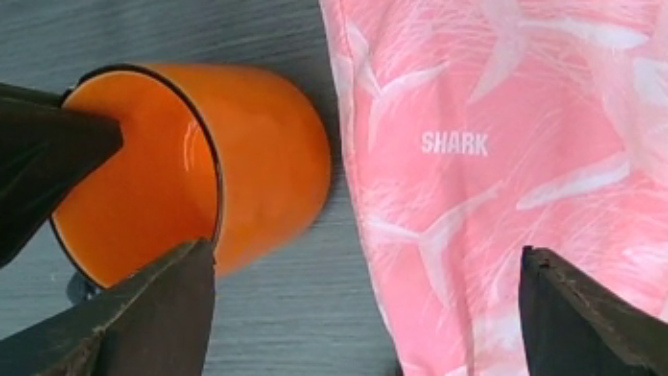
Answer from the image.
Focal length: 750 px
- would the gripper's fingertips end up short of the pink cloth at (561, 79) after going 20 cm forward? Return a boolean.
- False
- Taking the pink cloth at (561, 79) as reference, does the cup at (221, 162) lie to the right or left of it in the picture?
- Left
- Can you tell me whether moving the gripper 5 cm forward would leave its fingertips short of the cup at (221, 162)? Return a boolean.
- True
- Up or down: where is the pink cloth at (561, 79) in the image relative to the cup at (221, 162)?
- Up
